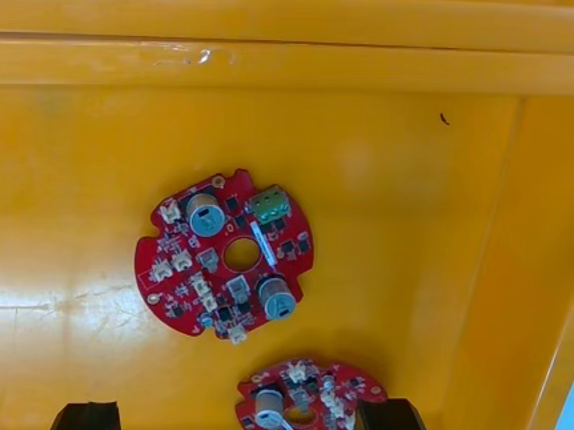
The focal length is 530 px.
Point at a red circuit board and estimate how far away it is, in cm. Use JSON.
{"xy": [168, 270], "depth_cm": 25.4}
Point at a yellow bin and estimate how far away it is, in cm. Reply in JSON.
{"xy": [413, 57], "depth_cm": 17.5}
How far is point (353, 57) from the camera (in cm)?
17.3
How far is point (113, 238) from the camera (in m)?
0.27
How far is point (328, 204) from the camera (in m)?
0.27
